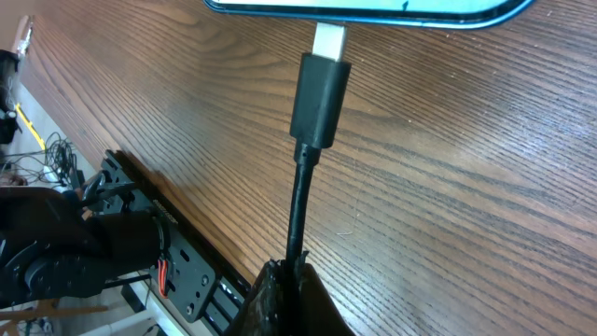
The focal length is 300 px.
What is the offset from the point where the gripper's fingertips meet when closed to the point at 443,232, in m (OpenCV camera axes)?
(0.105, 0.012, 0.119)

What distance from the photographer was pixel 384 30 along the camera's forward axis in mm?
238

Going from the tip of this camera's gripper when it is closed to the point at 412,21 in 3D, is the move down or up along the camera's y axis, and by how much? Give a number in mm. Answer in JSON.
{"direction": "up", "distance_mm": 61}

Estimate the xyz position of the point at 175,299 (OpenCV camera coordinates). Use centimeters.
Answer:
(-12.6, 13.9, 31.6)

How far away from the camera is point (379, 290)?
236 mm

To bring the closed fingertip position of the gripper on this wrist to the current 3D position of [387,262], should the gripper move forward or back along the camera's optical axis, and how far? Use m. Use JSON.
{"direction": "forward", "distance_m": 0.138}

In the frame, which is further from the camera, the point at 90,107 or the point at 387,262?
the point at 90,107

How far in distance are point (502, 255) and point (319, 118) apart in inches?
7.40

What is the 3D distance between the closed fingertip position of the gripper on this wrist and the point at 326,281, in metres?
0.178

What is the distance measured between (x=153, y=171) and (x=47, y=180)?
301.3 centimetres

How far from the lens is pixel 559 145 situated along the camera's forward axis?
0.598 feet

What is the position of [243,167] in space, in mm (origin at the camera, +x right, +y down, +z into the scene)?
(-52, 1, 308)

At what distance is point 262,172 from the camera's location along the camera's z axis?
0.296 meters

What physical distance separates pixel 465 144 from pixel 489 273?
8.8cm

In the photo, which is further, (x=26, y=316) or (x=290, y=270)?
(x=26, y=316)

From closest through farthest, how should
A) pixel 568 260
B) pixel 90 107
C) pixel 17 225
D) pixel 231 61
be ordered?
pixel 568 260
pixel 17 225
pixel 231 61
pixel 90 107

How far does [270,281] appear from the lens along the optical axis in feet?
0.249

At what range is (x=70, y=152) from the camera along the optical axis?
2.415 meters

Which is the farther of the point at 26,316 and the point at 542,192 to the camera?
the point at 26,316

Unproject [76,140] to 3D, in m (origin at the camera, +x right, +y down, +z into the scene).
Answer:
(-0.361, -0.043, 0.492)

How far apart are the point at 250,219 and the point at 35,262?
16.6cm

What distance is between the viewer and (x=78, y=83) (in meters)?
0.492

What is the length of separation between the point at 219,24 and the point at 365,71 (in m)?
0.181

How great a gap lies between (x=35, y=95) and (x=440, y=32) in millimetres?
710

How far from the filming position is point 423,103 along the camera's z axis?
222mm

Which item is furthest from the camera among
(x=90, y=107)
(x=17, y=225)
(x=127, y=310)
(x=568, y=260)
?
(x=127, y=310)

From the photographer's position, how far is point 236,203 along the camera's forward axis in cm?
31.2
